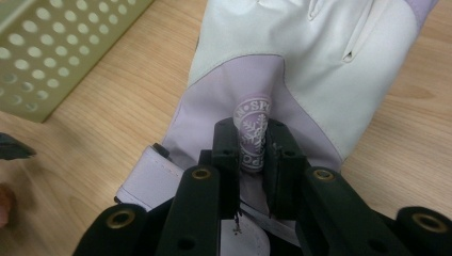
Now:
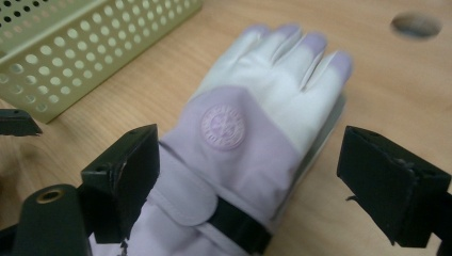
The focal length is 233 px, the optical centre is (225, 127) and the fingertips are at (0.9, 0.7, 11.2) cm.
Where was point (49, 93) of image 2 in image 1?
[35, 89]
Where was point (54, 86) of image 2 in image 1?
[39, 81]
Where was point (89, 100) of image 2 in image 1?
[82, 90]
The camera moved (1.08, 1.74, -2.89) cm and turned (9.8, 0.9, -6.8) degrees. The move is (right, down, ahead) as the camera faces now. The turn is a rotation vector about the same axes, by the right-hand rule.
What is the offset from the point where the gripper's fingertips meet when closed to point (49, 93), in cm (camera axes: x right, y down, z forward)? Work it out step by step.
Match in image 1: (35, 89)
Lens distortion: small
With the camera's turn undone = (35, 89) rotated by (-9.8, -0.9, 6.8) degrees = (36, 107)
Shift in y = 107 - 93 = 14 px
Pixels from centre = 107 - 127 = -20 px
Depth = (focal length * move down - pixels from centre * move ahead) / shift = (233 * 1.74 - (-20) * (-2.89)) / 14 = (405.42 - 57.8) / 14 = 347.62 / 14 = 24.8 cm
Right of the camera: about -19.0 cm
Down from the camera: about -3.7 cm
From the fingertips = (right, down, depth) - fingertips = (-19.0, -3.7, 24.8) - (0.9, 0.7, 11.2) = (-19.9, -4.4, 13.6) cm
Between the fingers? no
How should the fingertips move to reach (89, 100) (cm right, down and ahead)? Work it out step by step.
Match in image 1: (82, 90)
Lens distortion: small
With the camera's turn undone = (82, 90) rotated by (-9.8, -0.9, 6.8) degrees = (83, 113)
Shift in y = 113 - 100 = 13 px
Pixels from centre = 113 - 127 = -14 px
Depth = (focal length * move down - pixels from centre * move ahead) / shift = (233 * 1.74 - (-14) * (-2.89)) / 13 = (405.42 - 40.46) / 13 = 364.96 / 13 = 28.1 cm
Right of the camera: about -16.7 cm
Down from the camera: about -3.3 cm
From the fingertips = (right, down, depth) - fingertips = (-16.7, -3.3, 28.1) - (0.9, 0.7, 11.2) = (-17.6, -4.0, 16.9) cm
Between the fingers? no
